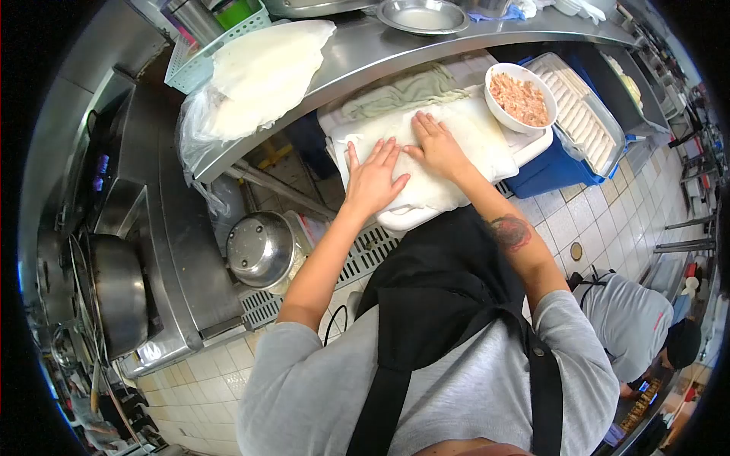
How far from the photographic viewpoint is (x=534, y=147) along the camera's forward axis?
0.444 meters

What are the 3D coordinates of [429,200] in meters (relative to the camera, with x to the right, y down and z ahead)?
(0.101, -0.076, 0.446)

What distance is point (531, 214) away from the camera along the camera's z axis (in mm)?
1112

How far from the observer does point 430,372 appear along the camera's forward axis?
7.26 inches

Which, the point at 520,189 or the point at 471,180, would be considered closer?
the point at 471,180

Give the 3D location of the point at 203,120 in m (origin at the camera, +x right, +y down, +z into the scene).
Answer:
(-0.285, -0.196, 0.268)

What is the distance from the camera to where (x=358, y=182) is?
0.404m

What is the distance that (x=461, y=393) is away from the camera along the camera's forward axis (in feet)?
0.520

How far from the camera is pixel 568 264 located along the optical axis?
3.429 ft

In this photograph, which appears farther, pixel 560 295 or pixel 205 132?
pixel 205 132

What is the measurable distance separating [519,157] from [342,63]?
1.526 feet

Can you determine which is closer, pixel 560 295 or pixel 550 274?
pixel 560 295

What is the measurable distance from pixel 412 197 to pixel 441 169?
8.0 centimetres

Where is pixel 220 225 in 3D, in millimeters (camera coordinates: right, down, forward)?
(-705, -63, 889)

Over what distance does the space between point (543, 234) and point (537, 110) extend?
953mm

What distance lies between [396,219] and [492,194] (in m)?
0.191

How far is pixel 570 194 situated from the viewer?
1.087 meters

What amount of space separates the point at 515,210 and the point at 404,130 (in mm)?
269

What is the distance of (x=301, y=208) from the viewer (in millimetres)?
1086

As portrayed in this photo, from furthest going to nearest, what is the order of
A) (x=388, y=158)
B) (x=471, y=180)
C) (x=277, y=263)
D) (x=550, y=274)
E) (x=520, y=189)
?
(x=520, y=189) > (x=277, y=263) > (x=388, y=158) > (x=471, y=180) > (x=550, y=274)

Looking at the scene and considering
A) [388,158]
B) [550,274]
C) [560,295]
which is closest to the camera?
[560,295]

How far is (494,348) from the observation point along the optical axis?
201mm

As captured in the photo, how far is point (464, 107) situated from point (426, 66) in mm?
145
